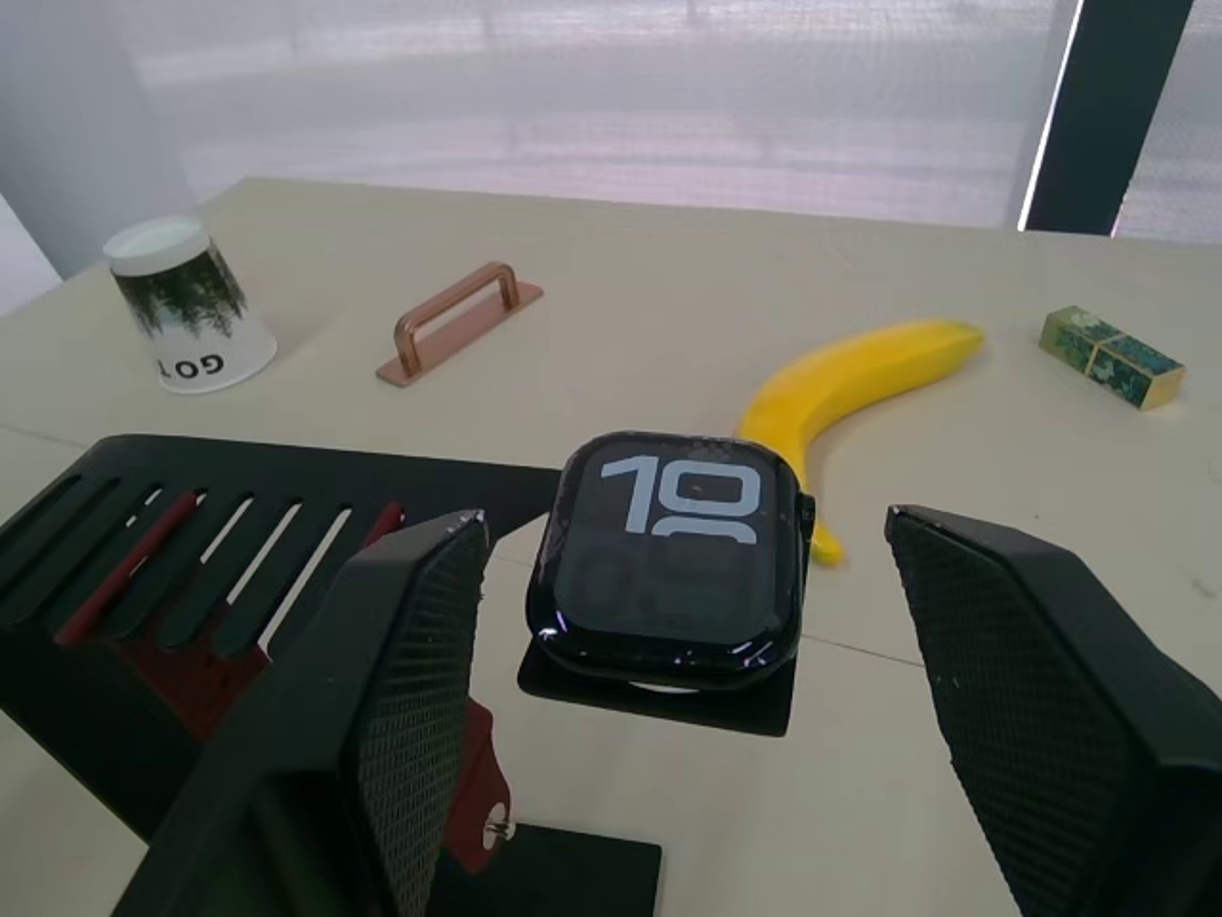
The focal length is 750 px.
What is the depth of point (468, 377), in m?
0.46
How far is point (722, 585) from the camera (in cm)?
9.6
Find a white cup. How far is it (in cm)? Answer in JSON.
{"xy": [188, 300], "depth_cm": 45.5}
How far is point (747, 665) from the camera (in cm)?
8.9
